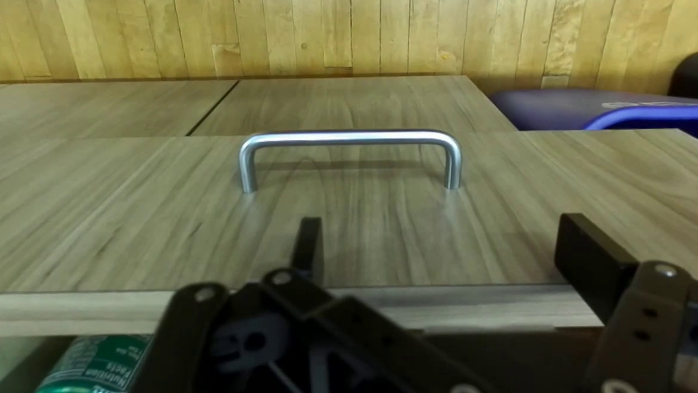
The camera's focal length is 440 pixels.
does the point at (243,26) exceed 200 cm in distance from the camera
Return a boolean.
false
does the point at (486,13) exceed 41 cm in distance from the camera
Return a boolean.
true
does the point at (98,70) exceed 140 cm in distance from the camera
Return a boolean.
false
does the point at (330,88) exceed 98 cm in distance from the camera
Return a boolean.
false
